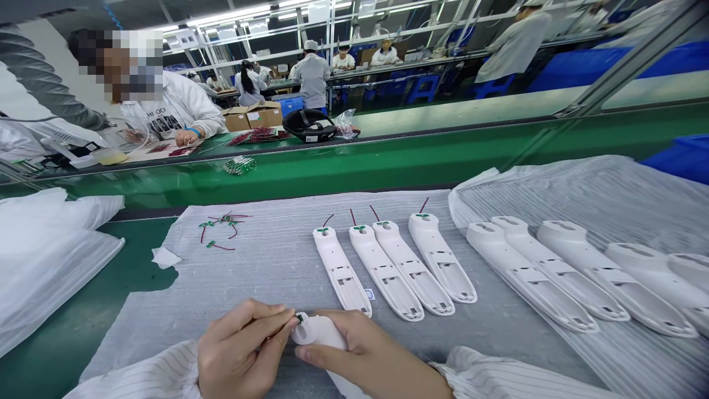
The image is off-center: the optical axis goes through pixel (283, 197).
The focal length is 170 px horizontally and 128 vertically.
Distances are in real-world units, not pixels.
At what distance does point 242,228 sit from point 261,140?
0.525m

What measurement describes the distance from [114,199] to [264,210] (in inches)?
14.36

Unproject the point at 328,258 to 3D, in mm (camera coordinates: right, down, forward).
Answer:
(65, 117, 251)

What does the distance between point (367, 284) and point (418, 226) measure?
140 millimetres

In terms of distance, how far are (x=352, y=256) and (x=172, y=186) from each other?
2.952 feet

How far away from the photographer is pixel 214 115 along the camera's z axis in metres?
0.860

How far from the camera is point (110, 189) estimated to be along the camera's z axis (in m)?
0.913

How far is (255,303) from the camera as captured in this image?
147 mm

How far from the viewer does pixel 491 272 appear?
0.220m

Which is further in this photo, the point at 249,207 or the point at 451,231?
the point at 249,207

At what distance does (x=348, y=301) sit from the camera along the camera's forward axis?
0.215 meters

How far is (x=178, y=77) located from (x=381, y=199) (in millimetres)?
1009

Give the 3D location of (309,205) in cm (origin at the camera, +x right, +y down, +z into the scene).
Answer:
(5.1, 2.3, 34.8)

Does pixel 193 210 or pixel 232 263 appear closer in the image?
pixel 232 263

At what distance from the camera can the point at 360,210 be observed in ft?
1.064

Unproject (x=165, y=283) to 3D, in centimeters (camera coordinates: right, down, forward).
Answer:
(-18.2, 17.6, 27.0)

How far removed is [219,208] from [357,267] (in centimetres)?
29.9

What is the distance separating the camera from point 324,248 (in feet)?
0.860

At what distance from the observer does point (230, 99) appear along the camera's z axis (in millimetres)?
3340

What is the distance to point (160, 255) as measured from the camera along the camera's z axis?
0.982 ft
